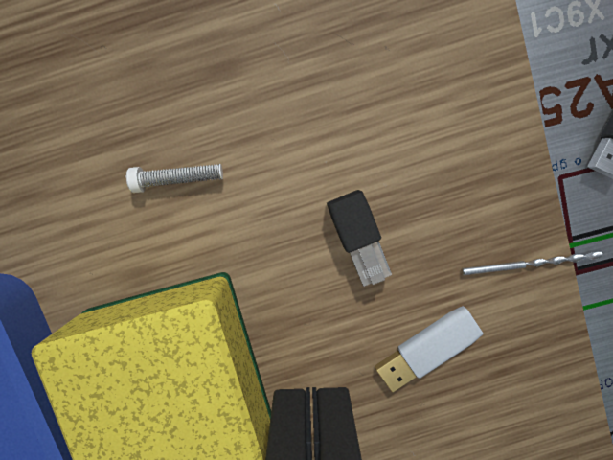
Comparing how far the sponge at (158, 378) and the plug at (429, 348) are from the camera, the farther is the plug.
In camera coordinates, the bolt at (170, 176) has a depth of 0.159 meters.
Measured from the camera, the spot at (17, 323) is 0.157 meters away.
The real-world distance between the spot at (17, 323) and the sponge at (158, 378) is approximately 0.062 meters.
The 3D distance between the bolt at (170, 176) and the plug at (429, 348) comes to 0.119 meters.
The depth of the spot at (374, 27) is 0.161 meters.
The spot at (166, 17) sits 0.158 meters from the camera.
The segment joining the spot at (539, 254) and the spot at (24, 171) has a length of 0.203 meters.
